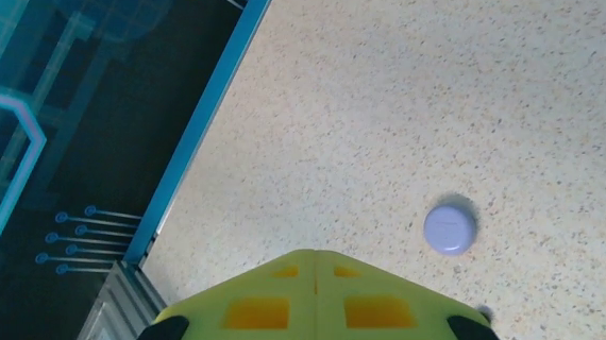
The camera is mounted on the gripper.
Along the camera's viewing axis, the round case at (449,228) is 401 mm out.
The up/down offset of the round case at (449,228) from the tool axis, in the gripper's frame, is 203 mm down.
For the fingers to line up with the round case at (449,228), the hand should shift 132 mm to the right.
